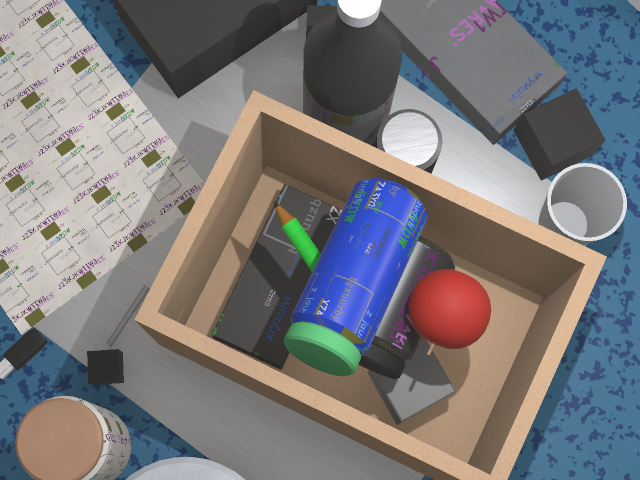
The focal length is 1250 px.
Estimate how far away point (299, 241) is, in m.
0.981
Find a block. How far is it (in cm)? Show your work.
Pixel: (105, 367)
Opposite edges: (88, 368), (122, 366)
Apparent span = sqrt((122 - 88)^2 + (368 - 366)^2) = 34 px
Physical span ≈ 2.9 cm
Distance = focal length * physical span / apparent span = 1250 * 2.9 / 34 = 106.6 cm
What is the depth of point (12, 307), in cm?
110.3
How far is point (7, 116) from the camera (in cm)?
113.7
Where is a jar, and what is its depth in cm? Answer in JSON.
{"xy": [72, 441], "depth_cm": 93.2}
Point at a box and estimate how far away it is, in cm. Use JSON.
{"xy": [274, 280], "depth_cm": 108.0}
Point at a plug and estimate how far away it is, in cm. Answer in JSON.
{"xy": [22, 352], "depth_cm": 108.5}
